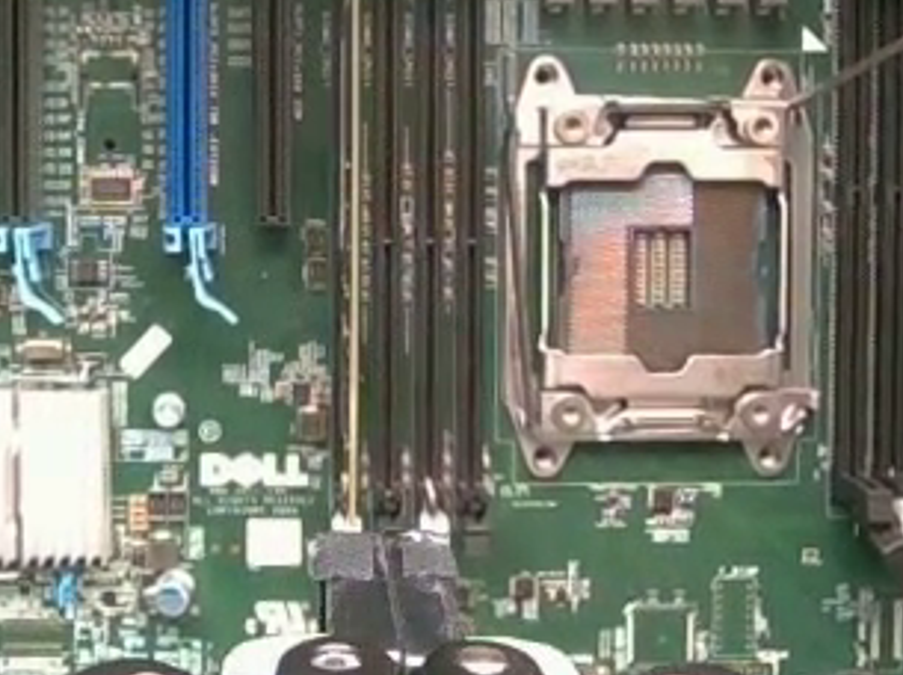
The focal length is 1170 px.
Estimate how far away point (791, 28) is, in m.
0.290
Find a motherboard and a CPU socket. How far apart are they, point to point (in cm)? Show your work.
Motherboard: at (383, 155), depth ≈ 28.7 cm
CPU socket: at (658, 214), depth ≈ 28.7 cm
Gap in the image plane ≈ 6.9 cm
Depth gap = 28.7 − 28.7 = 0.0 cm
Distance = √(gap in the image plane² + depth gap²) = √(6.9² + 0.0²) = 6.9 cm
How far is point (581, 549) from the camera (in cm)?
29.1
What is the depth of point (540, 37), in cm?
28.9
